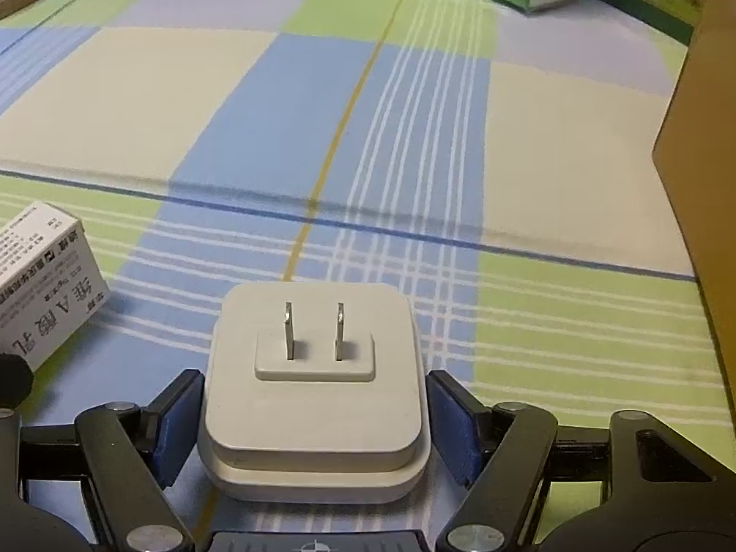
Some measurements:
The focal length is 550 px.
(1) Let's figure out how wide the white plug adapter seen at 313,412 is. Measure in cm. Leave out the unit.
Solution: 5.2
